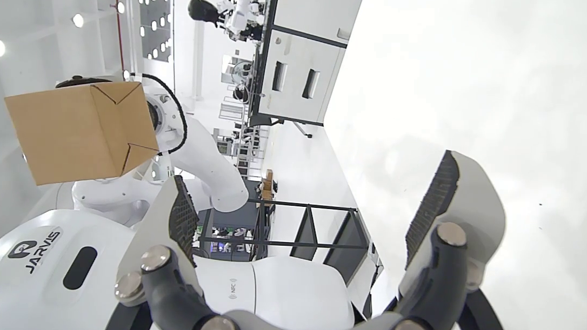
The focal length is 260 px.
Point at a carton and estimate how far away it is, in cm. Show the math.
Pixel: (82, 133)
Edge pixels: (76, 86), (88, 179)
Size in the image = √((88 - 76)² + (179 - 86)²) = 94 px
Physical size ≈ 8.1 cm
Distance from the camera = focal length × physical size / size in the image = 260 × 8.1 / 94 = 22.4 cm
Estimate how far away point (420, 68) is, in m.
0.422
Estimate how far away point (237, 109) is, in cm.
619.9
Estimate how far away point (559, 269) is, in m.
0.204
